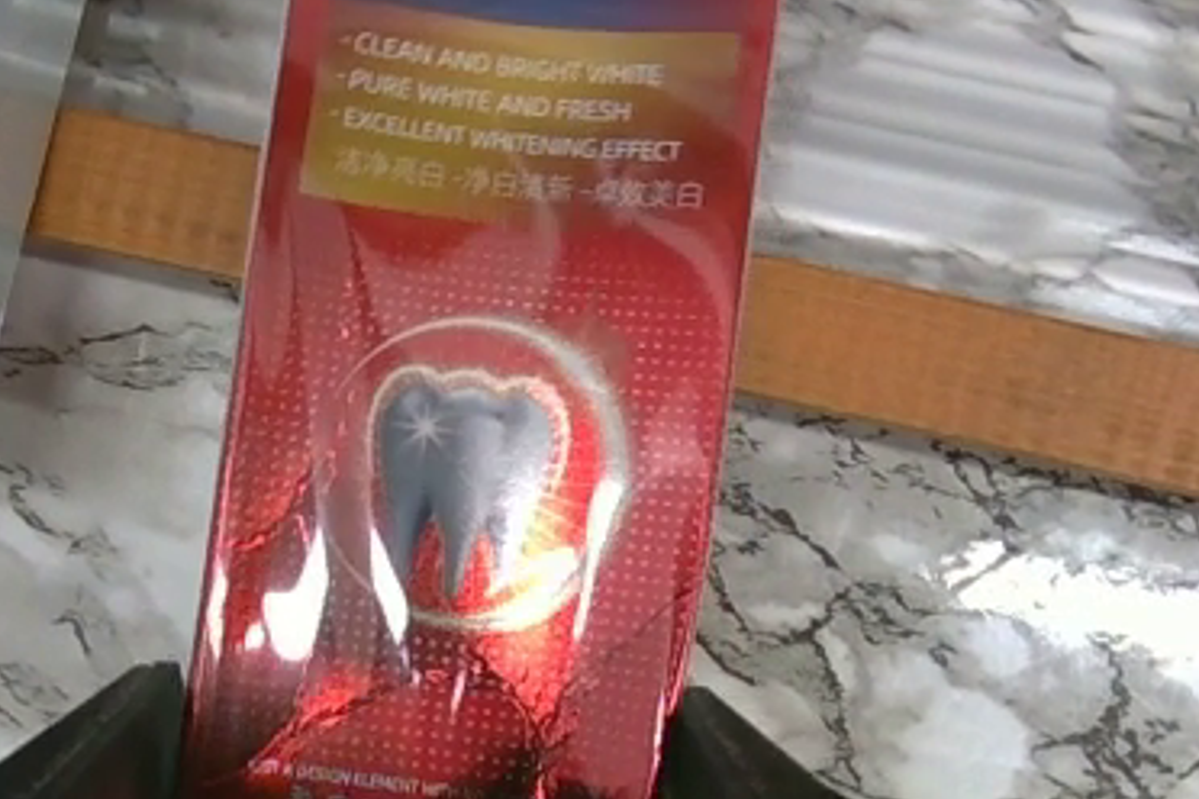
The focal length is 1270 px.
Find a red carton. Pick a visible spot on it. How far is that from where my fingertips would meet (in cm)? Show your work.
Where the fingertips would meet: at (431, 715), depth ≈ 14.9 cm
Red carton: at (478, 252), depth ≈ 13.3 cm
Forward = object depth − fingertip depth = 13.3 − 14.9 = -1.6 cm
Right of the fingertips ≈ 0.6 cm
Down from the fingertips ≈ -5.1 cm
Total distance = √(forward² + right² + down²) = √((-1.6)² + 0.6² + (-5.1)²) = 5.4 cm
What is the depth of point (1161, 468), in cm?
17.7
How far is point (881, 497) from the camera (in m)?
0.20
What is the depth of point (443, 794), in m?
0.13
